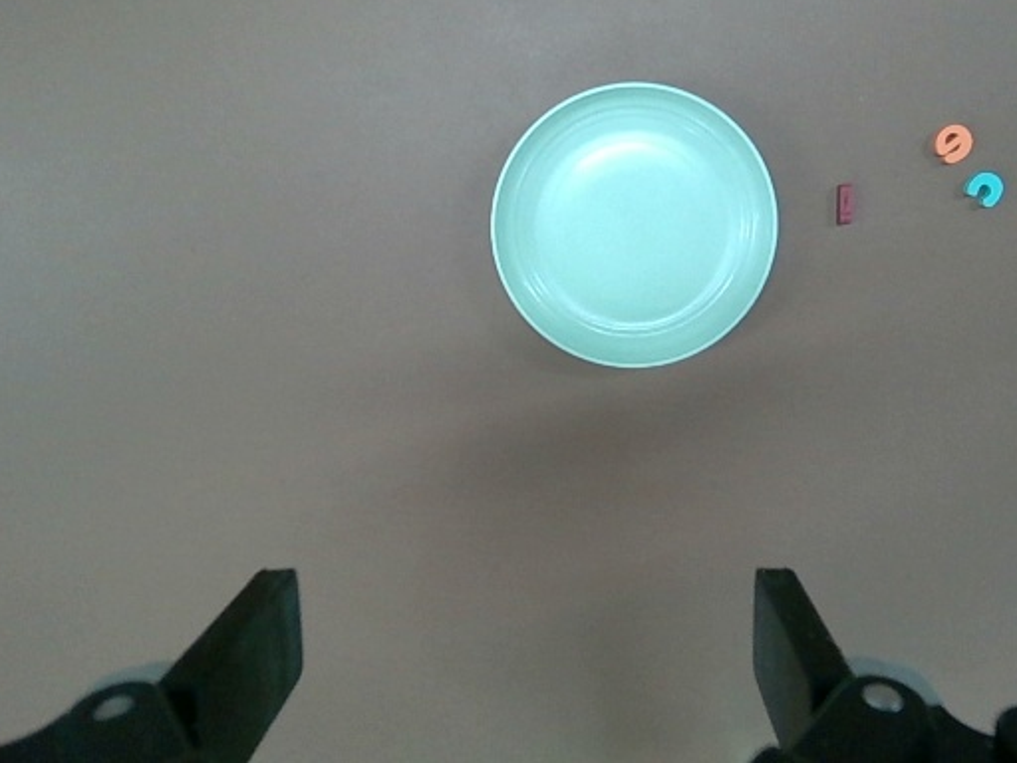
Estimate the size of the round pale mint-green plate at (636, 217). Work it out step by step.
Physical size ≈ 19.8 cm
Edge pixels: (491, 225), (777, 225)
Size in the image = 777 - 491 = 286 px
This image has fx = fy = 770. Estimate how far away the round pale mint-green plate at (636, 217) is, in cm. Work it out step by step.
Distance from the camera = focal length * physical size / size in the image = 770 * 19.8 / 286 = 53.3 cm
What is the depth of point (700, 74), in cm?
53.8
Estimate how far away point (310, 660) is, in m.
0.62
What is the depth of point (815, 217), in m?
0.56
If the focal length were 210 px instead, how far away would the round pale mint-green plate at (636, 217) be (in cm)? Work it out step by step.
Distance from the camera = focal length * physical size / size in the image = 210 * 19.8 / 286 = 14.5 cm
